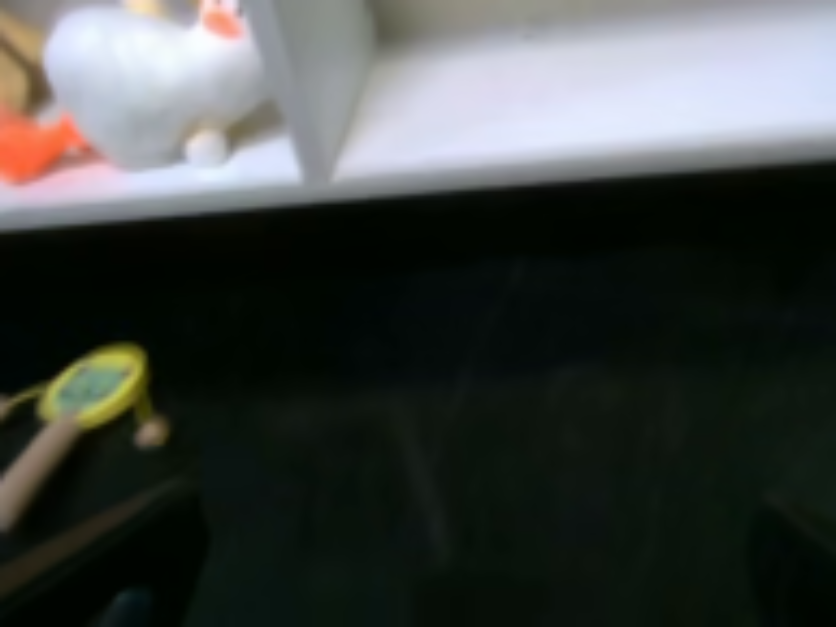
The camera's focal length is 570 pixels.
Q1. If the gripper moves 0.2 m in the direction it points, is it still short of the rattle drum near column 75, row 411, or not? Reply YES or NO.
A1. NO.

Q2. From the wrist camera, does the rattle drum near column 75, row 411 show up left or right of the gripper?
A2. Left.

